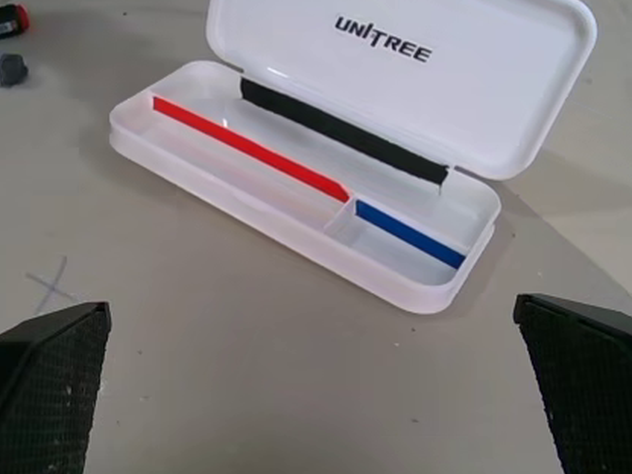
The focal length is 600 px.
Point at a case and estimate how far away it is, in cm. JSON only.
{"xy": [441, 55], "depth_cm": 27.8}
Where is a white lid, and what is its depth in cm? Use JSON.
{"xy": [467, 85], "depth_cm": 27.7}
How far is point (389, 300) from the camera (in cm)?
25.8
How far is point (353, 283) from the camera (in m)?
0.266
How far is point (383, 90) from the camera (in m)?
0.300
